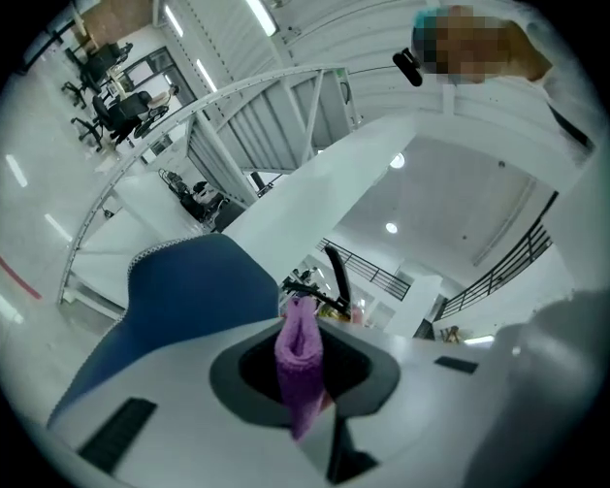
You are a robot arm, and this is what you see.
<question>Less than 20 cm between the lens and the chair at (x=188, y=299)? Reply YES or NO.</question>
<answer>NO.</answer>
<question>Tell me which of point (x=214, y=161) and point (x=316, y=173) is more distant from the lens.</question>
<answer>Point (x=214, y=161).</answer>
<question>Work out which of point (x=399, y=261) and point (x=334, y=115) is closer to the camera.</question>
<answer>Point (x=334, y=115).</answer>
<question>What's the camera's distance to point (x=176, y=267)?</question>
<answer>26.5 cm.</answer>
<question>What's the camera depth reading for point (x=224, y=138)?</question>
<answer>132.5 cm.</answer>
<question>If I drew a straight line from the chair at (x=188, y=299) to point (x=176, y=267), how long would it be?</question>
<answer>8.1 cm.</answer>
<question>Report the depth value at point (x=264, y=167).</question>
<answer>128.9 cm.</answer>
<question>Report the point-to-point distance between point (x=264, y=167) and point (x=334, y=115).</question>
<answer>76.8 cm.</answer>
